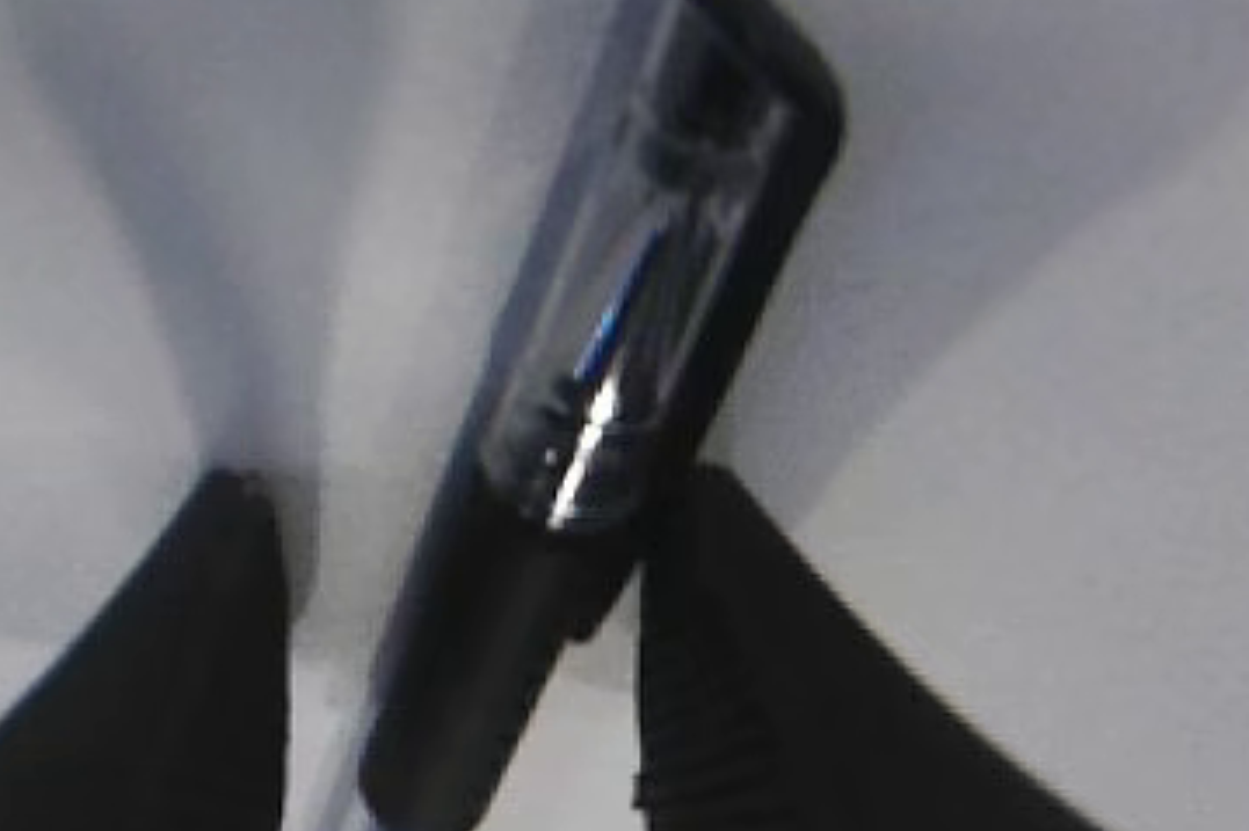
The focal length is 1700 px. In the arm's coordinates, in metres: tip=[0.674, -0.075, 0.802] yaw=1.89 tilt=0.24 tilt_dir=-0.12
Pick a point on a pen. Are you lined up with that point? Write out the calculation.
Pen: pixel (582, 439)
Going straight down, the gripper lands at: (452, 524)
Gap right in the image ≈ 0.008 m
Gap up in the image ≈ 0.014 m
Image right, in the arm's axes = (cos(yaw), sin(yaw)) = (cos(1.89), sin(1.89)) = (-0.314, 0.949)
Image up, in the arm's axes = (-sin(yaw), cos(yaw)) = (-0.949, -0.314)
Move = gap right × image right + gap up × image up = 0.008 × (-0.314, 0.949) + 0.014 × (-0.949, -0.314) = (-0.016, 0.003) m
New position = tip + move = (0.674, -0.075) + (-0.016, 0.003) = (0.658, -0.072) m
Length of the move = √((-0.016)² + 0.003²) = 0.016 m
Lined up (within 0.02 m)? 0.016 < 0.02, so yes
